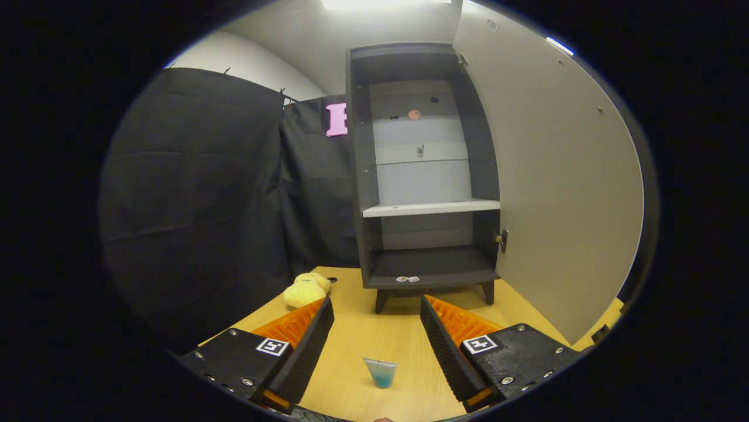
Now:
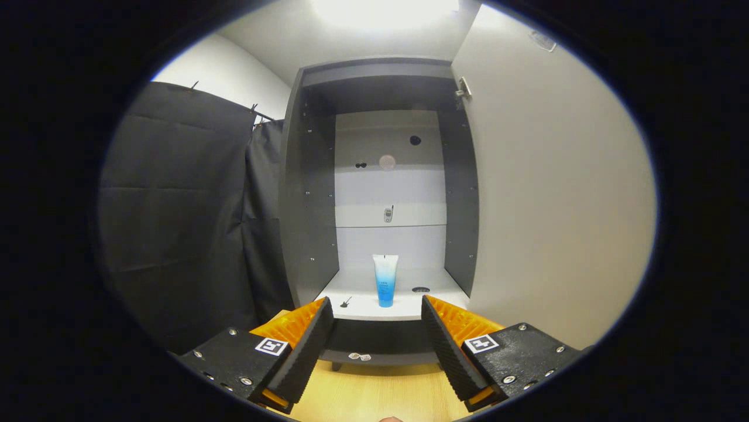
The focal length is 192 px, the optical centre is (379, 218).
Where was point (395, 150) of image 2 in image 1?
[419, 106]
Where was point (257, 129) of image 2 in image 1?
[288, 108]
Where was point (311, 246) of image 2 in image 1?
[364, 162]
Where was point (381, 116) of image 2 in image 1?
[405, 84]
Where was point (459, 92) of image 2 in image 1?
[460, 61]
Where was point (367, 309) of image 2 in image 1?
[416, 207]
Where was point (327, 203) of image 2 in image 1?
[371, 142]
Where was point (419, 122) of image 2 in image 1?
[435, 88]
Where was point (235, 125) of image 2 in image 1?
[266, 104]
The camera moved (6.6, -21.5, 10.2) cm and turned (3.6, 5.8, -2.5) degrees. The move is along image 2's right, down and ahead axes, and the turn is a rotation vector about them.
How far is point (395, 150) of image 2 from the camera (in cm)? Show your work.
In image 1: (419, 106)
Lens distortion: too large to triangulate
Estimated depth ≈ 57.0 cm
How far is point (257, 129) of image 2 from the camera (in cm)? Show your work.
In image 1: (288, 108)
Lens distortion: too large to triangulate
Estimated depth ≈ 100.1 cm
